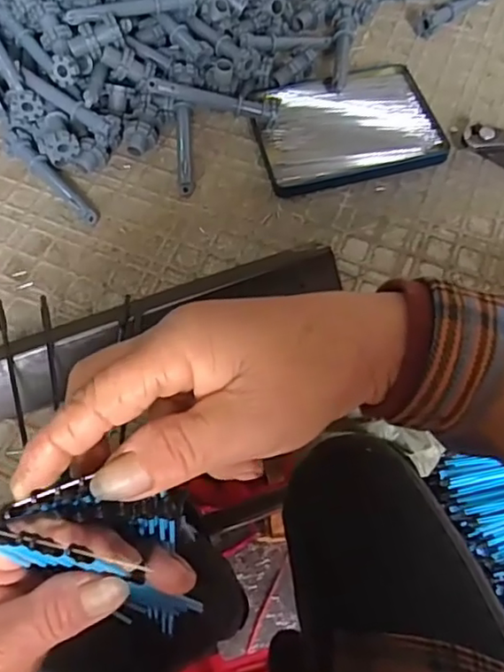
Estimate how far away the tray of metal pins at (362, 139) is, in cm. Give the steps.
Edge pixels: (259, 148), (431, 110)
Physical size ≈ 13.0 cm
Size in pixels = √((431 − 259)² + (148 − 110)²) = 176 px
Focal length ≈ 580 px
Distance from the camera = focal length × physical size / size in pixels = 580 × 13.0 / 176 = 42.8 cm
